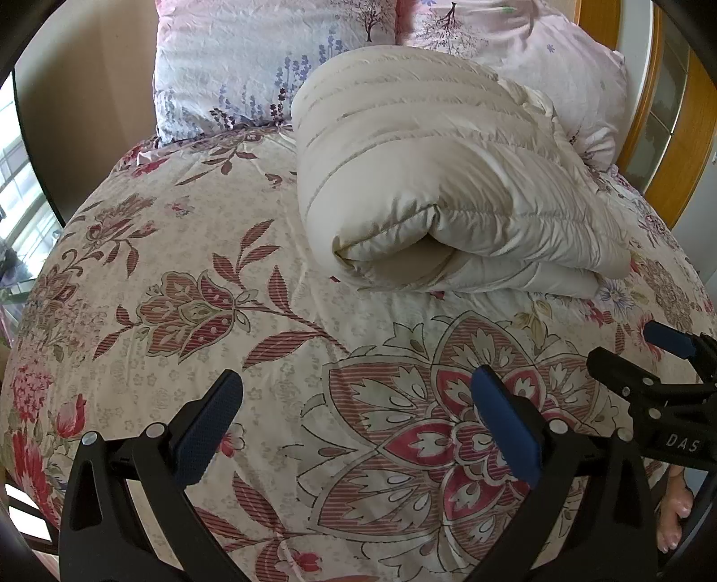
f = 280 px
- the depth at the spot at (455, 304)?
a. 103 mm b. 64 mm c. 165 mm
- c
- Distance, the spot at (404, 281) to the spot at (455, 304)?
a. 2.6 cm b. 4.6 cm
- b
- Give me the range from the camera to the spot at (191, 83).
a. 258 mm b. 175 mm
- a
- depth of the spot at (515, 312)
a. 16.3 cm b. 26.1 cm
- a
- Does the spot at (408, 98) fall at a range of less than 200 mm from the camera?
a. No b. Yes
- b
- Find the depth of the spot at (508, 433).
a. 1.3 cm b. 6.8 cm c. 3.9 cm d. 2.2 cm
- b
